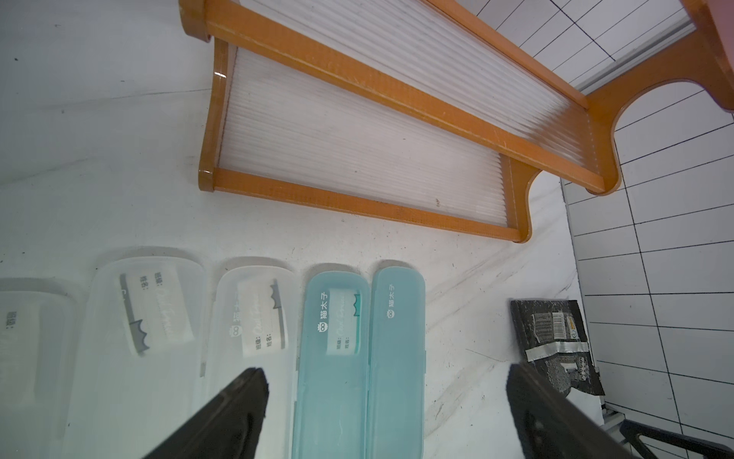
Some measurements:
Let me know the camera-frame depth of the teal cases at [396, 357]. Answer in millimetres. Maybe 314 millimetres.
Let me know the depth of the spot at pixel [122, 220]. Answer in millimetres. Maybe 223 millimetres.
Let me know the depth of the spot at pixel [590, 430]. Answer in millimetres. Maybe 69 millimetres.
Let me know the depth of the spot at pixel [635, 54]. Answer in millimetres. Maybe 560 millimetres.
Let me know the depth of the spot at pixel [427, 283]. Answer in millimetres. Maybe 374 millimetres.
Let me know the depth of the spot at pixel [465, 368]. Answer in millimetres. Maybe 378 millimetres.
